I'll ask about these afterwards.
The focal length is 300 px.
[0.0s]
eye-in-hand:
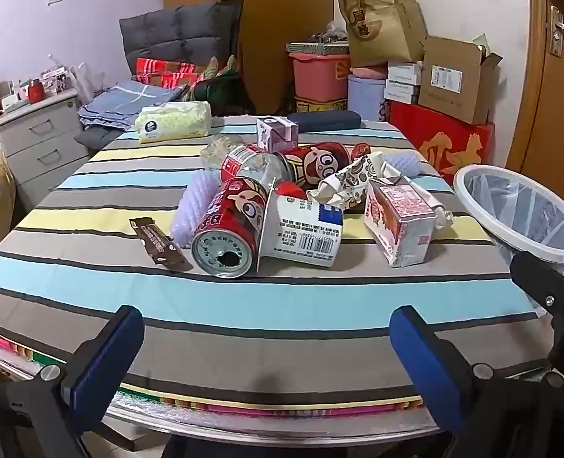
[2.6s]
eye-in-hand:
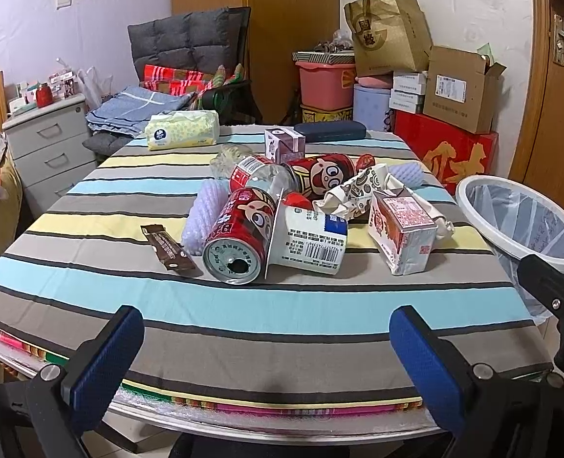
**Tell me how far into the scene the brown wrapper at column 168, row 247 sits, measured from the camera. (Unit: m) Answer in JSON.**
{"value_m": 0.266}

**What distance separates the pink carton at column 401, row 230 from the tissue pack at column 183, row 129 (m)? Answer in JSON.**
{"value_m": 0.423}

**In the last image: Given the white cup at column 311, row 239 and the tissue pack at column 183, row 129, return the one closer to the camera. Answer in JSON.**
{"value": "white cup"}

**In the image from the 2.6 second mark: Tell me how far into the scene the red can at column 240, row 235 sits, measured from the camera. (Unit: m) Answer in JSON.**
{"value_m": 0.222}

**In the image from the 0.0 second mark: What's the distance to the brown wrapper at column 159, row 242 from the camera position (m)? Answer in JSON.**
{"value_m": 0.252}

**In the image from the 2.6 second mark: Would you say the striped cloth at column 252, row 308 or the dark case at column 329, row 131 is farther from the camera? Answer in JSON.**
{"value": "dark case"}

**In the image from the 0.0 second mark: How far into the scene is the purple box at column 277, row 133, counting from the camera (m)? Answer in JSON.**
{"value_m": 0.337}

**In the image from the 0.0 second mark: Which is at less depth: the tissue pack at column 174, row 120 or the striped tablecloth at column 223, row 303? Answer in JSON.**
{"value": "striped tablecloth"}

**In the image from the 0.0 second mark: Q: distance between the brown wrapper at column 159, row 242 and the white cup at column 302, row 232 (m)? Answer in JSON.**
{"value_m": 0.130}

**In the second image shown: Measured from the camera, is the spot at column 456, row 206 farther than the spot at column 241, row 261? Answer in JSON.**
{"value": true}

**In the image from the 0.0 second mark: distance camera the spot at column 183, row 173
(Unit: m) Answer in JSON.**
{"value_m": 0.389}

